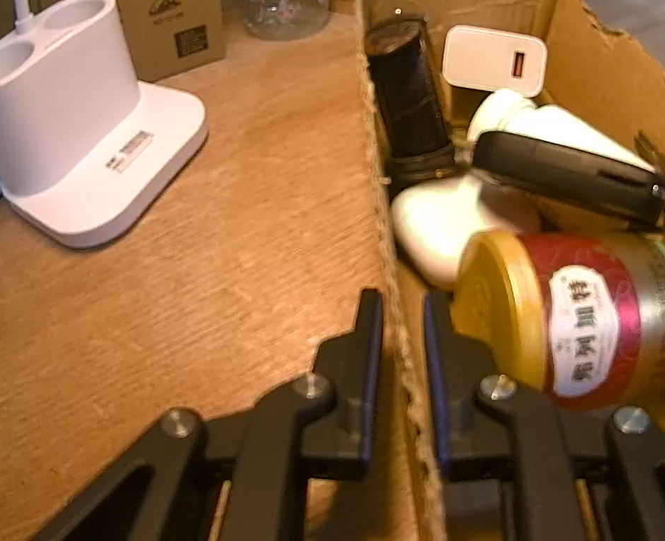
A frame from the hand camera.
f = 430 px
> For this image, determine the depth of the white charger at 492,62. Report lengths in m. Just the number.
0.167
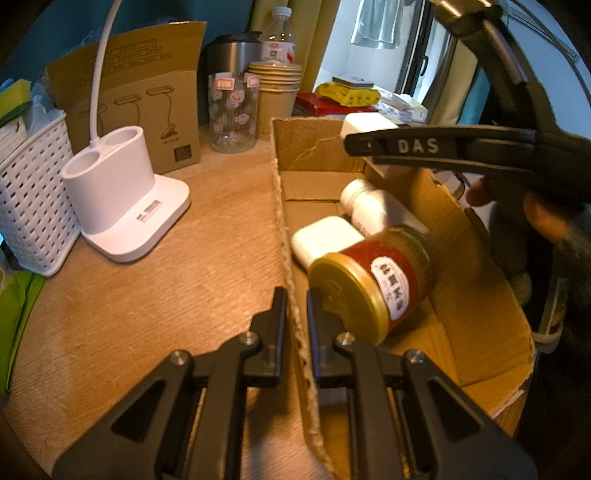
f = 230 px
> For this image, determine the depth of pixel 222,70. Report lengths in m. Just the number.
0.252
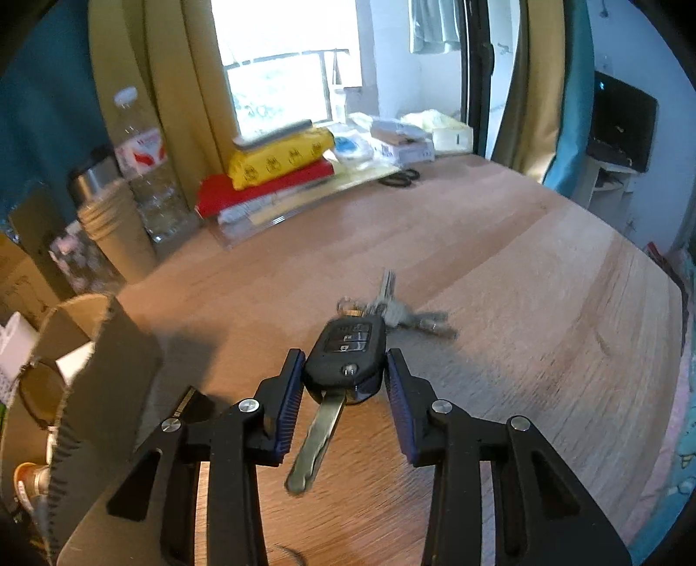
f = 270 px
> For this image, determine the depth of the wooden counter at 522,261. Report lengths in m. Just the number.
0.204
